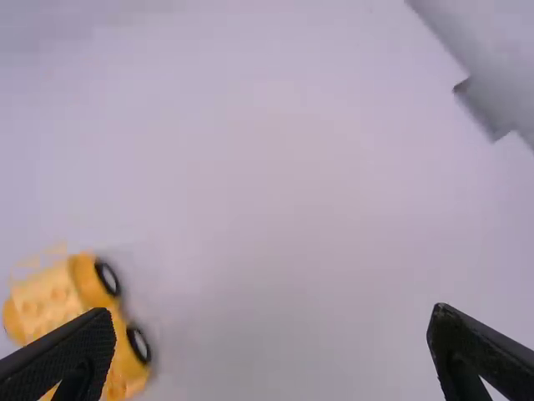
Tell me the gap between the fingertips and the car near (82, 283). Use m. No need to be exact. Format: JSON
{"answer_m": 0.14}
